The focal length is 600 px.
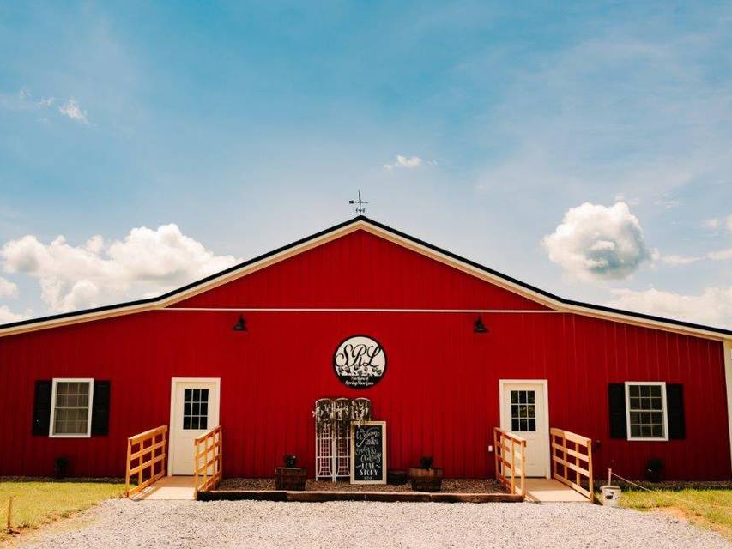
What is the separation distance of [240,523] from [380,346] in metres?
5.20

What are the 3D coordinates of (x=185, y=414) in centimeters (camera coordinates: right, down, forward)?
(-384, 299, 1278)

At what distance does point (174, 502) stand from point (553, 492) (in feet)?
22.0

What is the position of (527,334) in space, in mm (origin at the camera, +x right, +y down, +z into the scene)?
(3517, 1305, 13127)

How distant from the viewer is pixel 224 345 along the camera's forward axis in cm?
1298

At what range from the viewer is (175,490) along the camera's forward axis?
11028mm

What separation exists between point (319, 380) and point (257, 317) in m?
1.93

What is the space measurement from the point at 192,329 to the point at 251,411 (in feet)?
7.15

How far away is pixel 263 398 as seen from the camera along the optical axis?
12.8 m

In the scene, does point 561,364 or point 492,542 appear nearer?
point 492,542

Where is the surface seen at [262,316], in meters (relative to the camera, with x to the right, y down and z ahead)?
(-2.26, 0.93, 13.07)

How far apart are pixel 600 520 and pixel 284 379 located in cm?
666

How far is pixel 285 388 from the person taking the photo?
504 inches

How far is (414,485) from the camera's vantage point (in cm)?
1105

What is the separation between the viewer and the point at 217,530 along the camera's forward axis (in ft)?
27.0

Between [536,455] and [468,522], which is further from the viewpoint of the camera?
[536,455]

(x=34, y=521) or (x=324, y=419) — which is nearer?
(x=34, y=521)

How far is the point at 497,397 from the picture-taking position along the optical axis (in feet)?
42.2

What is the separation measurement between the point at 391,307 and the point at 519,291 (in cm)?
282

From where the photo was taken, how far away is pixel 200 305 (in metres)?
13.1

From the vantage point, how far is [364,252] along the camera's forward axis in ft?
43.7
